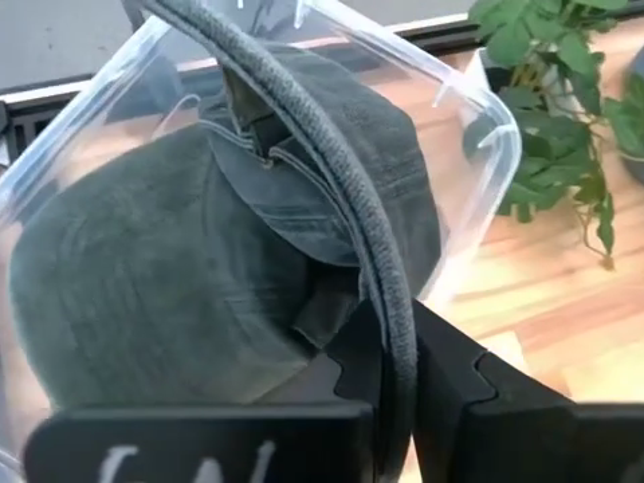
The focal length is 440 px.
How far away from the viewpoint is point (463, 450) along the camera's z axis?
59 millimetres

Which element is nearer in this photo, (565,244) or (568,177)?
(568,177)

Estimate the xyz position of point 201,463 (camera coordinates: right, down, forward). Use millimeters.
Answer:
(-10, 18, 36)

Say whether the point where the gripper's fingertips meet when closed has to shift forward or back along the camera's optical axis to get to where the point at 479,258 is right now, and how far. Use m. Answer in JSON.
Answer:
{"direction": "forward", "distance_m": 0.240}

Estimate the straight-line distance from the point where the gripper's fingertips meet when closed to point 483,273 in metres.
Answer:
0.26

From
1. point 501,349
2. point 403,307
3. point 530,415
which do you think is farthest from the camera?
point 501,349

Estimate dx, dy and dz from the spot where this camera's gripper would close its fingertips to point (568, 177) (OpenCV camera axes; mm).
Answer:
(150, -64, 176)

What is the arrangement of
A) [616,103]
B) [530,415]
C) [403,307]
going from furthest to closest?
[616,103] > [403,307] > [530,415]

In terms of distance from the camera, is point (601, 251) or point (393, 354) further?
point (601, 251)

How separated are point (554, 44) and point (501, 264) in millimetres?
168

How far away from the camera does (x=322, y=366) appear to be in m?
0.07

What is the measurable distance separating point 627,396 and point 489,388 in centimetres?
36.3

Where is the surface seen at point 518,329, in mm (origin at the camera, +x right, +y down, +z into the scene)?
(158, 70, 336)

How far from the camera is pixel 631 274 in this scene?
35.4cm

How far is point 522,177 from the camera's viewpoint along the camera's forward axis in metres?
0.28

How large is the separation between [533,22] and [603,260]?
0.21 meters

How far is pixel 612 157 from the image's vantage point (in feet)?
1.25

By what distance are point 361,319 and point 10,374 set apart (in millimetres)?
312

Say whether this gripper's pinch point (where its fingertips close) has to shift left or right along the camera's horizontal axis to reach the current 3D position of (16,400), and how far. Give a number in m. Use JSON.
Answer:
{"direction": "left", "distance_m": 0.219}

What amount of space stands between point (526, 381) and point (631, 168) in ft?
1.34

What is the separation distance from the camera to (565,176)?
0.926 ft

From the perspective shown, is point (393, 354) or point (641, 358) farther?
point (641, 358)

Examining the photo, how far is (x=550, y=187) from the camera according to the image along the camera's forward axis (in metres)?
0.28

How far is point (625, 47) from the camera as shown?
0.41 meters

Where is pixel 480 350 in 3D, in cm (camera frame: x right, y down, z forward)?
(2.8, 1.9, 7.3)

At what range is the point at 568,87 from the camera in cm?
26.8
